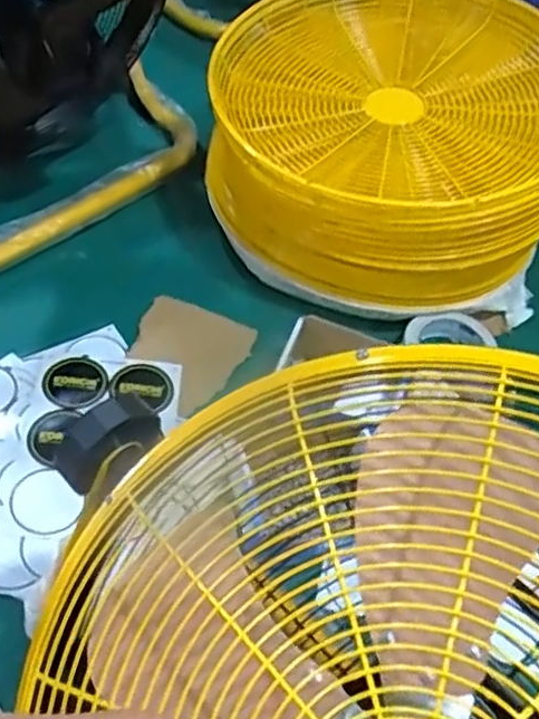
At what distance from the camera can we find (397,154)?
2.713ft

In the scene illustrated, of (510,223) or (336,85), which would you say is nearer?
(510,223)

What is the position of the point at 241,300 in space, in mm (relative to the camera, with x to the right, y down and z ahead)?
(-35, -73, 918)

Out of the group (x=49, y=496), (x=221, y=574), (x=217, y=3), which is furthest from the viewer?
(x=217, y=3)

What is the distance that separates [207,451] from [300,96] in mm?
627

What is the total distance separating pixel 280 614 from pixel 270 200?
0.505 metres

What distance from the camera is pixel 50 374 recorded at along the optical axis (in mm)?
773

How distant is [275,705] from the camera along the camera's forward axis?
34.1 cm

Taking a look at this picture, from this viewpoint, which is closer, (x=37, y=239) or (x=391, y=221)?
(x=391, y=221)

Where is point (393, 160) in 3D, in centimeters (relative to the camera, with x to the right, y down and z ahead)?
(13.7, -22.1, 82.2)

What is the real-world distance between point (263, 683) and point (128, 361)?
50.8 cm

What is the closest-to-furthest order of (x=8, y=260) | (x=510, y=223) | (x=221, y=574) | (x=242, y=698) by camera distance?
(x=242, y=698), (x=221, y=574), (x=510, y=223), (x=8, y=260)

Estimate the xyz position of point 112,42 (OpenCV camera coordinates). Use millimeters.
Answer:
(-203, -409, 942)

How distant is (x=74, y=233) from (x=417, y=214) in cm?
42.3

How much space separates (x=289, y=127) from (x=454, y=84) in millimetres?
207

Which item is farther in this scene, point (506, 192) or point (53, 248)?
point (53, 248)

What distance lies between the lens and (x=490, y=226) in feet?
2.508

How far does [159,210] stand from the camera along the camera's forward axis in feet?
3.096

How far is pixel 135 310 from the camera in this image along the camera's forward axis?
892 millimetres

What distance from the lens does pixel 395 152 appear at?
0.828 metres

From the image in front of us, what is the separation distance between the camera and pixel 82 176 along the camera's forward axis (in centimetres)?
101.3

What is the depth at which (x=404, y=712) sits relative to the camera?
32.7 cm

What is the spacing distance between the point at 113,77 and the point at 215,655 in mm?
838
